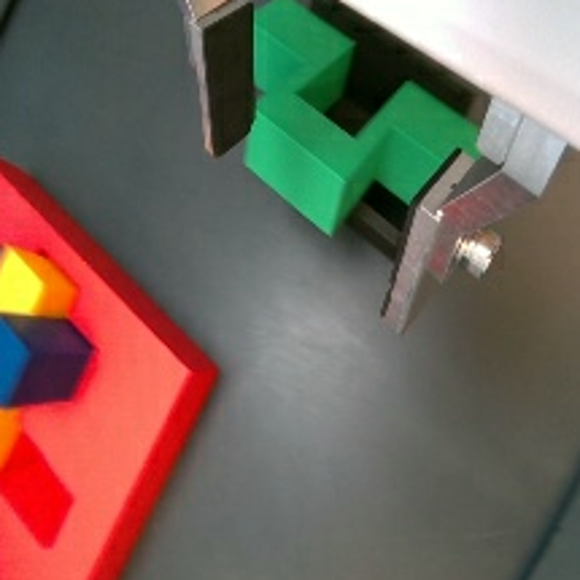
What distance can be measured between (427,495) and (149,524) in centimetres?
20.4

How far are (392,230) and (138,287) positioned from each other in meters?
0.200

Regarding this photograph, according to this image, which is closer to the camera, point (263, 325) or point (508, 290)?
point (508, 290)

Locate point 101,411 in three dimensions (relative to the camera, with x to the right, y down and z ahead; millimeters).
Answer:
(-125, 60, 275)

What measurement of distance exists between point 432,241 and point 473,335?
0.188m

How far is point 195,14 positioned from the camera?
145 mm

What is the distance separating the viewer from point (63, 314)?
28.4 centimetres

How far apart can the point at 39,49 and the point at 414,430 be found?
404 millimetres

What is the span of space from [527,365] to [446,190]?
0.666 feet

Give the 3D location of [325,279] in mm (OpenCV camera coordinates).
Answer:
(25, -6, 304)

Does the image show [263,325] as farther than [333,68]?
Yes

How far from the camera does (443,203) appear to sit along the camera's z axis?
4.28 inches

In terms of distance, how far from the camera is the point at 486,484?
27.0 cm

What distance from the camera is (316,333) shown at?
11.90 inches

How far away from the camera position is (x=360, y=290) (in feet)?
0.979

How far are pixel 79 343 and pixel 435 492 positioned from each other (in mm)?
243

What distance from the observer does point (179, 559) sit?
310 mm

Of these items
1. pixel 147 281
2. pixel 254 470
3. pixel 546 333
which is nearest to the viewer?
pixel 546 333

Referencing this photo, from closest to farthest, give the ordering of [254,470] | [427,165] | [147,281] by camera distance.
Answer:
[427,165], [254,470], [147,281]

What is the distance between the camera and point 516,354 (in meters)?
0.273

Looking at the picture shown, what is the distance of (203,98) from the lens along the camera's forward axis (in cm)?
15.8

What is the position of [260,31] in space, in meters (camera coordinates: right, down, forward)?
(-0.019, -0.124, 0.269)
